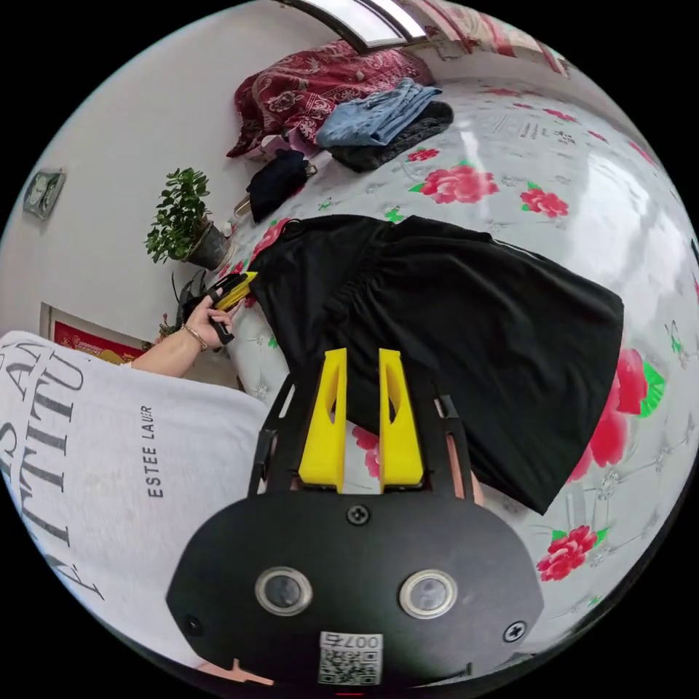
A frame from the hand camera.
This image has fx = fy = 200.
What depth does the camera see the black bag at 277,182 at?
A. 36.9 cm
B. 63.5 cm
B.
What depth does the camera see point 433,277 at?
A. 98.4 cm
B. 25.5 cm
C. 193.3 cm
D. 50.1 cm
B.
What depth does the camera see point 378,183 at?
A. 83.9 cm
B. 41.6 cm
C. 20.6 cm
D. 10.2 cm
B.
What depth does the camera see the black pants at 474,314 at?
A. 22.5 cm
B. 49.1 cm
A.
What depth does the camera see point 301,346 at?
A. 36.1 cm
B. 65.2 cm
A.
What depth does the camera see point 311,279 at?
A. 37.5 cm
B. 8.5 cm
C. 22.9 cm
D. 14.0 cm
A.
